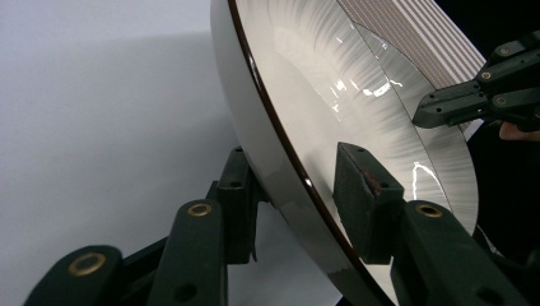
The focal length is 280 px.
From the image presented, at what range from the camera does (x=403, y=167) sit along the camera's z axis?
20.3 centimetres

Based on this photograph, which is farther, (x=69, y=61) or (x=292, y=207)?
(x=69, y=61)

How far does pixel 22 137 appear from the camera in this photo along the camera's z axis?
118 millimetres

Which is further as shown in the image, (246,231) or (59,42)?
(59,42)

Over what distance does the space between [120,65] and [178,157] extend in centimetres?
6.3

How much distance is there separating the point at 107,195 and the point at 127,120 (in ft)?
0.135

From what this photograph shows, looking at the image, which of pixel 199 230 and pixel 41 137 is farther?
pixel 41 137

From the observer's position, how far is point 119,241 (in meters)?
0.117

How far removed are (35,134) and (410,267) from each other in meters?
0.152

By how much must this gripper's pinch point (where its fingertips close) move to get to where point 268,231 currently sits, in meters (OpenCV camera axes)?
(-0.011, 0.035, 0.038)

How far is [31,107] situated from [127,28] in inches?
2.86

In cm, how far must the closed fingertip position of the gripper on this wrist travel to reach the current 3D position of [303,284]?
7.1

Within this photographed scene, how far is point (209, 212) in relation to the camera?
0.069 m

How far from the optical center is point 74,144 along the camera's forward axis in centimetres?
12.6

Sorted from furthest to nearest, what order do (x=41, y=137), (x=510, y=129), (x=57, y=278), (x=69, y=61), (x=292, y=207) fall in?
1. (x=510, y=129)
2. (x=69, y=61)
3. (x=41, y=137)
4. (x=292, y=207)
5. (x=57, y=278)

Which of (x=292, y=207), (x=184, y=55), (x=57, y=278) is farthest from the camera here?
(x=184, y=55)

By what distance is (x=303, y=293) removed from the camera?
14.4 centimetres

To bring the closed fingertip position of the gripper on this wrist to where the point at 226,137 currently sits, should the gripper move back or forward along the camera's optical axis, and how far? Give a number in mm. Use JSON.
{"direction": "forward", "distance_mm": 52}

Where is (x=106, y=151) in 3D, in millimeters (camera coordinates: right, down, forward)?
(-78, -1, 131)

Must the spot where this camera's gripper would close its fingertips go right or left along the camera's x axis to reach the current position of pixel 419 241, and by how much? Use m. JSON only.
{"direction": "right", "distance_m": 0.023}

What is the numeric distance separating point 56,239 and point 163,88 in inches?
3.60

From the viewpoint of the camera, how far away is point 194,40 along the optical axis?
18.7 cm

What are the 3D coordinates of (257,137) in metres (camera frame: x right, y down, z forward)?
(-0.003, -0.004, 0.071)

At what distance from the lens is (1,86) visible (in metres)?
0.123

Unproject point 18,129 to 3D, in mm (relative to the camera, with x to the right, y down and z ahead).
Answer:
(-109, -10, 119)

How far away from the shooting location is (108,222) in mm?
119

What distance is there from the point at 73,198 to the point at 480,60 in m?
0.543
